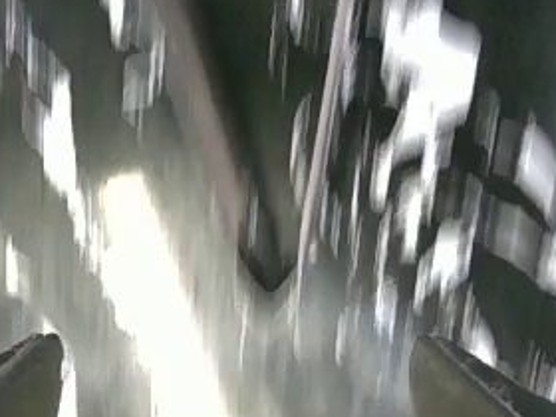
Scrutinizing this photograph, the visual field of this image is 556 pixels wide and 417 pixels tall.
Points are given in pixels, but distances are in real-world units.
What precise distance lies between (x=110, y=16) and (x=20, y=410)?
0.544ft

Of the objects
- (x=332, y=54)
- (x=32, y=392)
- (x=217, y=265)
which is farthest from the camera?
(x=217, y=265)

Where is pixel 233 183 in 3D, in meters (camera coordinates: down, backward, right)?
(-0.008, -0.260, -0.015)

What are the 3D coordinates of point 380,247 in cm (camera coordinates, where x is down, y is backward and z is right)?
(1.3, -25.7, 3.3)

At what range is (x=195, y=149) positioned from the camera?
0.260 meters

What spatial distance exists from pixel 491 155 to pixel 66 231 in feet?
0.481

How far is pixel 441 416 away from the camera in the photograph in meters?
0.127

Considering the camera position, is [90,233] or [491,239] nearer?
[491,239]

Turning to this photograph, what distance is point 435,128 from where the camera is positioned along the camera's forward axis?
246 mm

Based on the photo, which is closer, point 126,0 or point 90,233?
point 126,0

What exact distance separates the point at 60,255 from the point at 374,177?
115 mm

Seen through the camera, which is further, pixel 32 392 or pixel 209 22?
pixel 209 22

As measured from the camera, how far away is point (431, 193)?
9.85 inches

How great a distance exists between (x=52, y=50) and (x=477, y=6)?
0.137m

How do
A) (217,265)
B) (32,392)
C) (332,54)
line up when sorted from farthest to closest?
(217,265), (332,54), (32,392)

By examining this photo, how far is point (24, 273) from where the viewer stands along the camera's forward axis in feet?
0.923

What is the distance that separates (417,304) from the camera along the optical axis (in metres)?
0.259

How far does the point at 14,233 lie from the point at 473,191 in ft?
0.526

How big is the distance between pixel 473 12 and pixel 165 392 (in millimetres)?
167

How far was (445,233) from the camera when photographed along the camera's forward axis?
0.828ft

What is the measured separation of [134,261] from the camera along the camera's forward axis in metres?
0.273

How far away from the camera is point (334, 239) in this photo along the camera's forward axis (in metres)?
0.259

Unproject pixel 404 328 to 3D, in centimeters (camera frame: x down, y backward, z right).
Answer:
(4.1, -26.2, 4.2)
